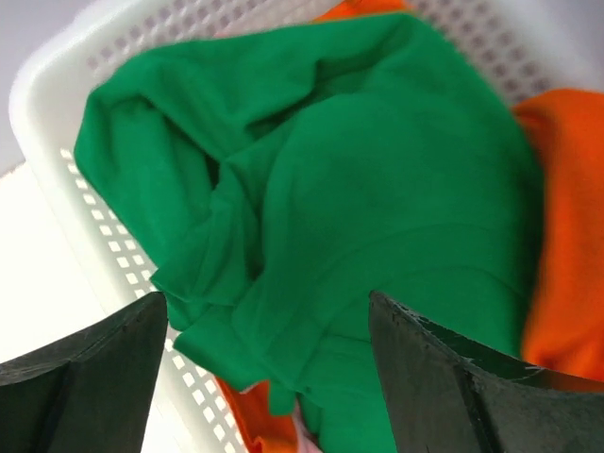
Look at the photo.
### distance from fingertips to the orange t-shirt at (x=602, y=237)? (Unit: centimeters) Number only.
13.5

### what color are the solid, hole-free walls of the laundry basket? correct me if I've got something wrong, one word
Perforated

### Based on this wrist cam shot, is the crumpled green t-shirt at (x=338, y=189) left of where the TCP is now? Answer yes or no.
No

### tcp to the crumpled green t-shirt at (x=338, y=189) along the approach axis, how far
(Unit: centimeters) Number only.
6.5

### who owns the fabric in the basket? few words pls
Can't tell from the photo.

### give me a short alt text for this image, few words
Gripper over green and orange cloth in a white basket

